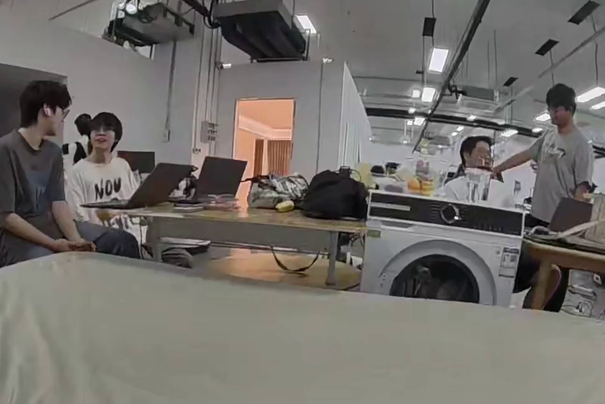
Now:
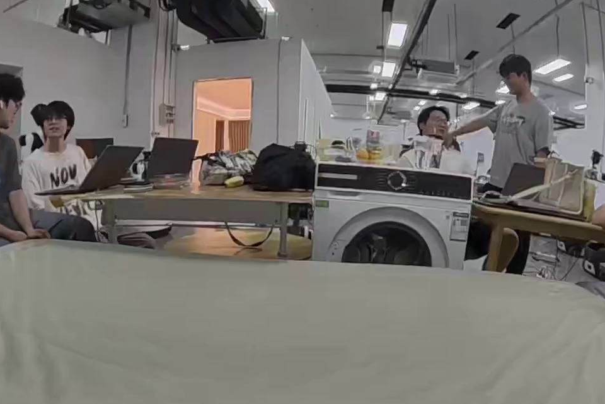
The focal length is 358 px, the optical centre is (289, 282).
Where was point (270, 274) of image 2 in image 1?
[327, 306]
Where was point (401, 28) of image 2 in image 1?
[442, 54]
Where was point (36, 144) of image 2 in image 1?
[80, 153]
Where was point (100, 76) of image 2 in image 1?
[143, 90]
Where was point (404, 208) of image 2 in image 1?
[456, 242]
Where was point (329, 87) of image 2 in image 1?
[369, 110]
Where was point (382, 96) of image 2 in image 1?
[421, 121]
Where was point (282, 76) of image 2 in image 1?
[324, 98]
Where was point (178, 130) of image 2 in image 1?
[219, 148]
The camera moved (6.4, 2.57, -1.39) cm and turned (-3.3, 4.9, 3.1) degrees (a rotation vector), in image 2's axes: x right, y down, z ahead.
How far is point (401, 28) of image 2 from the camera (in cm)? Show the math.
Same point in image 1: (442, 54)
Lens distortion: too large to triangulate
Estimated depth ≈ 533.7 cm
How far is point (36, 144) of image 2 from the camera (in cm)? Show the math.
Same point in image 1: (80, 153)
Lens distortion: too large to triangulate
Estimated depth ≈ 288.2 cm
